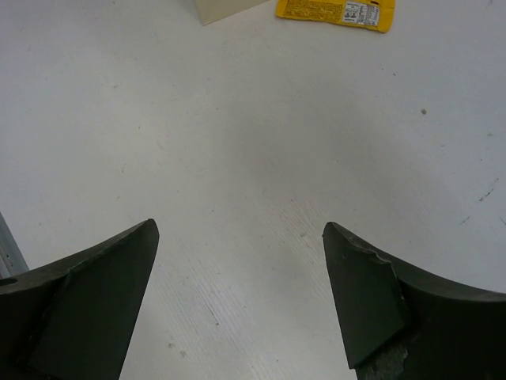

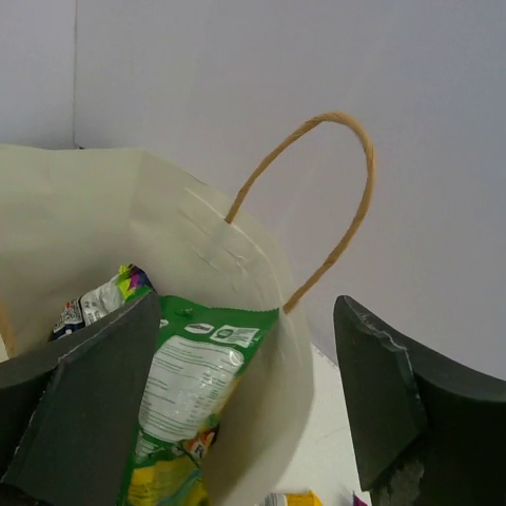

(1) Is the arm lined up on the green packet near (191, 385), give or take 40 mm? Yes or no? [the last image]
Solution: No.
